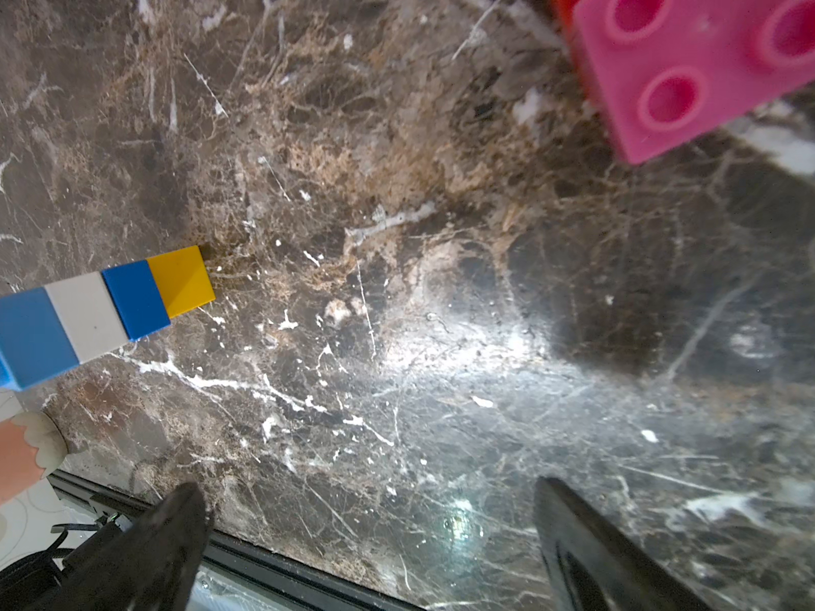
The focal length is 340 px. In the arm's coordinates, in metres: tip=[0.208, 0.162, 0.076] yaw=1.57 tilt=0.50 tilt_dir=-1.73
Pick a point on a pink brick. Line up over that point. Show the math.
Pink brick: pixel (705, 58)
Spot straight below the gripper: (446, 371)
Error right in the image: about 0.049 m
Error up in the image: about 0.098 m
Image right, in the arm's axes = (cos(yaw), sin(yaw)) = (cos(1.57), sin(1.57)) = (0.001, 1.000)
Image up, in the arm's axes = (-sin(yaw), cos(yaw)) = (-1.000, 0.001)
Move = error right * image right + error up * image up = 0.049 * (0.001, 1.000) + 0.098 * (-1.000, 0.001) = (-0.098, 0.049) m
New position = tip + move = (0.208, 0.162) + (-0.098, 0.049) = (0.110, 0.211) m
Distance to move = sqrt((-0.098)^2 + 0.049^2) = 0.110 m
Lined up before moving (within 0.02 m)? 0.110 >= 0.02, so no
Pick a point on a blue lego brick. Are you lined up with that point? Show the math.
Blue lego brick: pixel (131, 287)
Spot straight below the gripper: (446, 371)
Error right in the image: about -0.135 m
Error up in the image: about 0.030 m
Image right, in the arm's axes = (cos(yaw), sin(yaw)) = (cos(1.57), sin(1.57)) = (0.001, 1.000)
Image up, in the arm's axes = (-sin(yaw), cos(yaw)) = (-1.000, 0.001)
Move = error right * image right + error up * image up = -0.135 * (0.001, 1.000) + 0.030 * (-1.000, 0.001) = (-0.030, -0.135) m
New position = tip + move = (0.208, 0.162) + (-0.030, -0.135) = (0.178, 0.027) m
Distance to move = sqrt((-0.030)^2 + (-0.135)^2) = 0.138 m
Lined up (within 0.02 m)? 0.138 >= 0.02, so no
